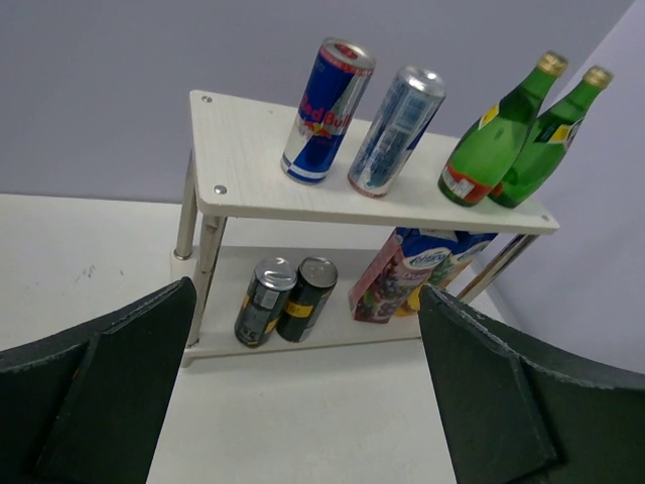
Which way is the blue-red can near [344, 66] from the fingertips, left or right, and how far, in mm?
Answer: Right 22 millimetres.
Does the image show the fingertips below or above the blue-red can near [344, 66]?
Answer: Below.
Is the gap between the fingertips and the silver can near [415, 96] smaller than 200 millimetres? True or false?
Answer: False.
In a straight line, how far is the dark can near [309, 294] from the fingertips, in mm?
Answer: 378 millimetres.
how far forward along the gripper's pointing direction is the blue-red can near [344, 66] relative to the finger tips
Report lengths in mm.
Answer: 243 millimetres.
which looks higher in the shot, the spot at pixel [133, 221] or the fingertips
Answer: The spot at pixel [133, 221].
